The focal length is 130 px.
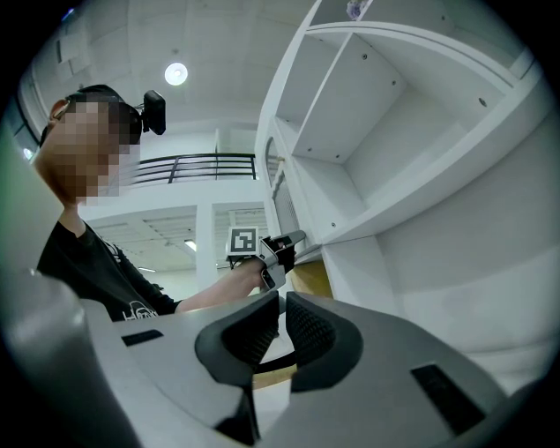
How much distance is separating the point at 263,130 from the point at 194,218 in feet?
7.06

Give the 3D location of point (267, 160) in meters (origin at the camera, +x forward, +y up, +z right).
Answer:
(0.749, 0.382, -0.074)

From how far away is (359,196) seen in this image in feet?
1.45

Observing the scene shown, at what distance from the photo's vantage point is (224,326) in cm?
5.4

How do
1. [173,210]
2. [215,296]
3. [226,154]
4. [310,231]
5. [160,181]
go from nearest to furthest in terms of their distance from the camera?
[215,296] → [310,231] → [173,210] → [160,181] → [226,154]

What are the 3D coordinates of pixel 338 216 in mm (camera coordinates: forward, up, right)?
(367, 22, 169)

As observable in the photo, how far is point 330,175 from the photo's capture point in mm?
440

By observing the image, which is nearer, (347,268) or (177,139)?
(347,268)

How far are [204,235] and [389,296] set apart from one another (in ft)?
6.25

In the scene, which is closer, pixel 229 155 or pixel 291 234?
pixel 291 234

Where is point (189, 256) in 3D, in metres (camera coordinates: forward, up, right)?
(4.033, -1.107, -3.141)

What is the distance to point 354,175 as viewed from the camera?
1.492ft

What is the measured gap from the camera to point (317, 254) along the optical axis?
1.117 ft

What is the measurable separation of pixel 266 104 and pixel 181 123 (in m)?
2.71

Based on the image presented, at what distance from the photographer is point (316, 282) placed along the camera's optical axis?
0.46 m

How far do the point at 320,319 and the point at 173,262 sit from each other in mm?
5820

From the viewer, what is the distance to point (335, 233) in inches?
10.67

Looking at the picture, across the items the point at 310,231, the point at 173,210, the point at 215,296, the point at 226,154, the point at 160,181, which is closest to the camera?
the point at 215,296

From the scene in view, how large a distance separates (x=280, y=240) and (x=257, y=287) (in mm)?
120

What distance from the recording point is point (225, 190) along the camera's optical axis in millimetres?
1952

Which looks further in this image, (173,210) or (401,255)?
(173,210)

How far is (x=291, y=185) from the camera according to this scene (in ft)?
1.38

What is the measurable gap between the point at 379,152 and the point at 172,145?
13.570 feet
